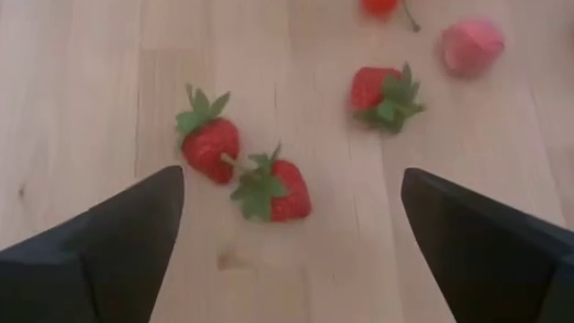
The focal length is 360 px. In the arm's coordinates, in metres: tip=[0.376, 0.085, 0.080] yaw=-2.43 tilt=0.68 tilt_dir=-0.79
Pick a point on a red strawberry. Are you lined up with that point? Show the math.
Red strawberry: at (271, 193)
Where the gripper would land if lowered straight down: (292, 209)
Error right in the picture ≈ -0.010 m
Error up in the picture ≈ 0.007 m
Picture right, in the arm's axes = (cos(yaw), sin(yaw)) = (cos(-2.43), sin(-2.43)) = (-0.757, -0.653)
Picture up, in the arm's axes = (-sin(yaw), cos(yaw)) = (0.653, -0.757)
Move = error right * picture right + error up * picture up = -0.010 * (-0.757, -0.653) + 0.007 * (0.653, -0.757) = (0.012, 0.001) m
Target = tip + move = (0.376, 0.085) + (0.012, 0.001) = (0.388, 0.086) m
Length of the move = sqrt(0.012^2 + 0.001^2) = 0.012 m
Lined up (within 0.02 m)? 0.012 < 0.02, so yes
